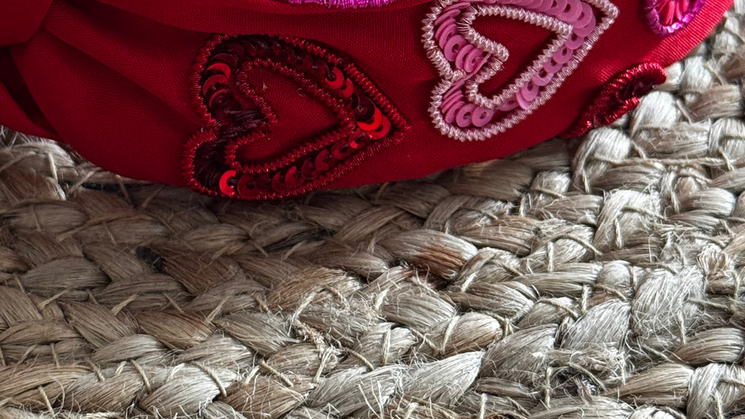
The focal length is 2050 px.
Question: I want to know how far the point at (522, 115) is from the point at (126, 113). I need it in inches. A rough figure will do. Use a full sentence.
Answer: The distance separating the point at (522, 115) and the point at (126, 113) is roughly 2 in.

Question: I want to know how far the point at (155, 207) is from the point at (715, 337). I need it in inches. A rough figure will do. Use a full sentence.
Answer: The distance separating the point at (155, 207) and the point at (715, 337) is roughly 3 in.

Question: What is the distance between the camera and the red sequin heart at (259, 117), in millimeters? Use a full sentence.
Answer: Looking through the camera, the red sequin heart at (259, 117) is about 254 mm away.

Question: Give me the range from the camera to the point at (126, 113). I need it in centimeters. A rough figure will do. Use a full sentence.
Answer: The point at (126, 113) lies at roughly 25 cm from the camera.

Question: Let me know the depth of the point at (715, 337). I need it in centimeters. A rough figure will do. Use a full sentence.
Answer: The range from the camera to the point at (715, 337) is 25 cm.

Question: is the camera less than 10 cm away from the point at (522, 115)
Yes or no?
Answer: No

